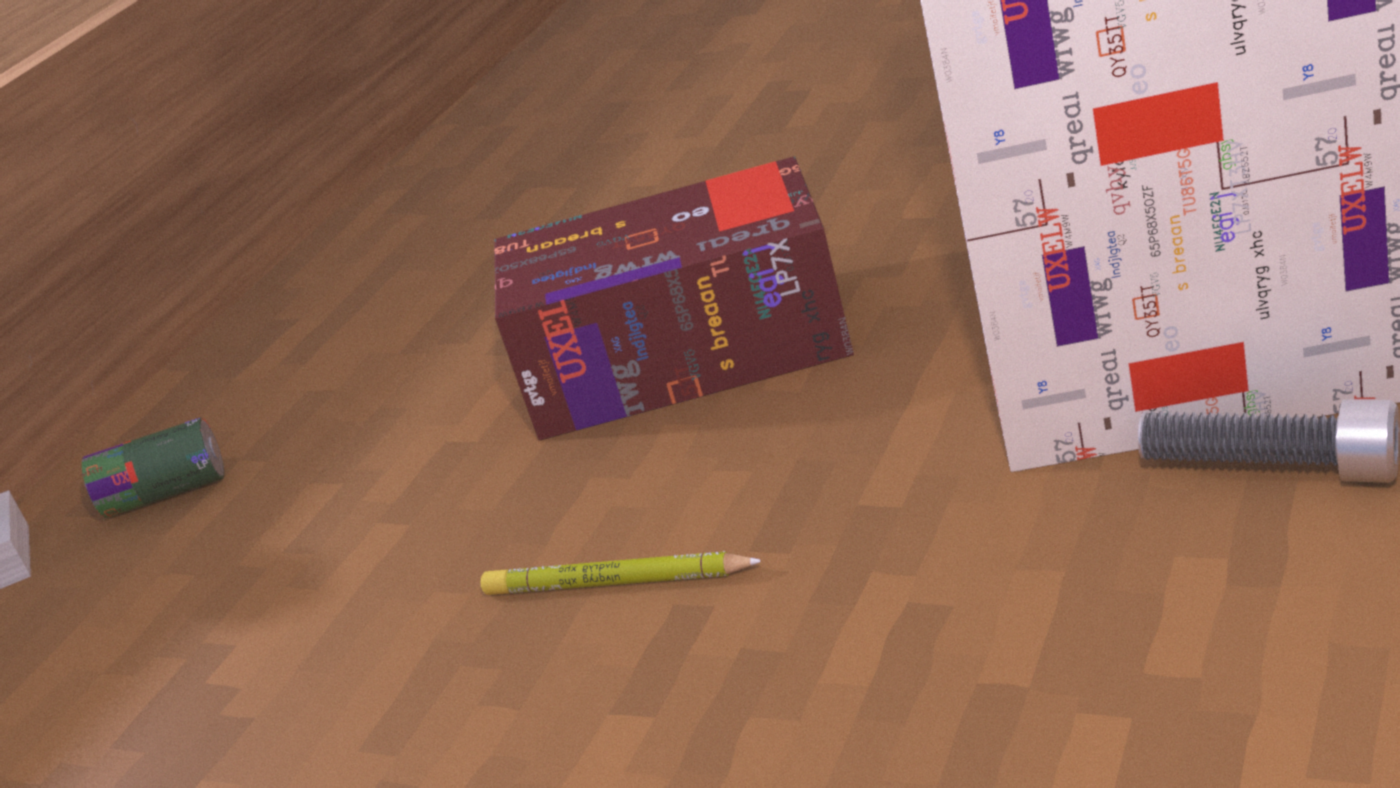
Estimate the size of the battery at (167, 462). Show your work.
Real size ≈ 6.5 cm
Opposite edges: (87, 489), (217, 446)
Size in the image = sqrt((217 - 87)^2 + (489 - 446)^2) = 137 px
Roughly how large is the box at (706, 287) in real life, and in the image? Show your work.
Real size ≈ 15.6 cm
Opposite edges: (504, 342), (829, 254)
Size in the image = sqrt((829 - 504)^2 + (342 - 254)^2) = 337 px
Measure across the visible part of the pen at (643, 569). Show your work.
Real size ≈ 12.0 cm
Opposite edges: (481, 584), (759, 560)
Size in the image = sqrt((759 - 481)^2 + (584 - 560)^2) = 279 px
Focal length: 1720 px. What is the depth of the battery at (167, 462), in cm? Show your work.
Depth = focal length * real size / size in the image = 1720 * 6.5 / 137 = 81.6 cm
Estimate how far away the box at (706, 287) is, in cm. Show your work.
Depth = focal length * real size / size in the image = 1720 * 15.6 / 337 = 79.6 cm
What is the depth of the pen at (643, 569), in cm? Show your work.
Depth = focal length * real size / size in the image = 1720 * 12.0 / 279 = 74.0 cm
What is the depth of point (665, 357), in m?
0.81
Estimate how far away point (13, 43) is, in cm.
476.3
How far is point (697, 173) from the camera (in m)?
1.05
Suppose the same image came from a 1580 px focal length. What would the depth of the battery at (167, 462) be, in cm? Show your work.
Depth = focal length * real size / size in the image = 1580 * 6.5 / 137 = 75.0 cm
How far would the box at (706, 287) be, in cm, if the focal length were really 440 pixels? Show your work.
Depth = focal length * real size / size in the image = 440 * 15.6 / 337 = 20.4 cm
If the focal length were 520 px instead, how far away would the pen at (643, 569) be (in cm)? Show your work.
Depth = focal length * real size / size in the image = 520 * 12.0 / 279 = 22.4 cm
